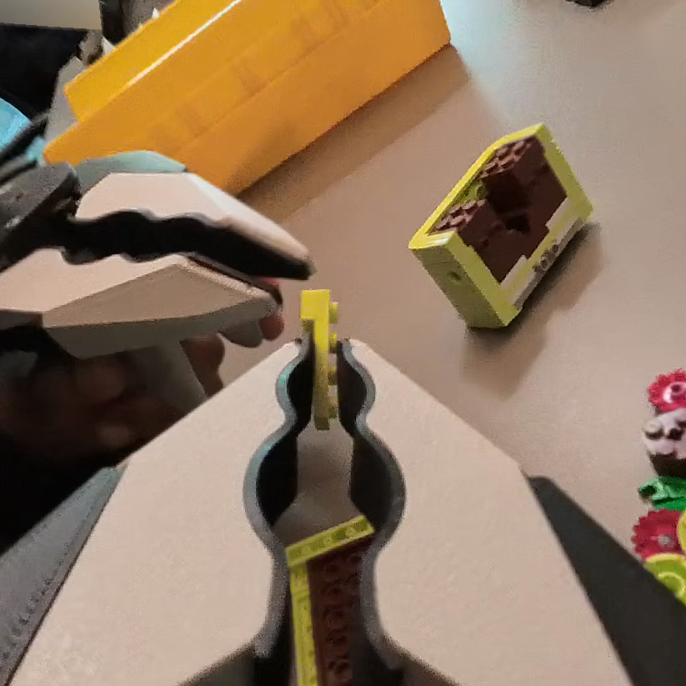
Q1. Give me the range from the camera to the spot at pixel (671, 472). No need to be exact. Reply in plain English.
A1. Relative to the camera, the spot at pixel (671, 472) sits at a depth of 18 centimeters.

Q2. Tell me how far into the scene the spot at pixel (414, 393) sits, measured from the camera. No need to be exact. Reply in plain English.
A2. Seen from the camera, the spot at pixel (414, 393) lies at a depth of 11 centimeters.

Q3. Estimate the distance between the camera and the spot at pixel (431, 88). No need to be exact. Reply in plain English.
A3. The depth of the spot at pixel (431, 88) is 45 centimeters.

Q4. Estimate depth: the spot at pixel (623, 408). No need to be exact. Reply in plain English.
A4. The z-distance from the camera to the spot at pixel (623, 408) is 20 centimeters.

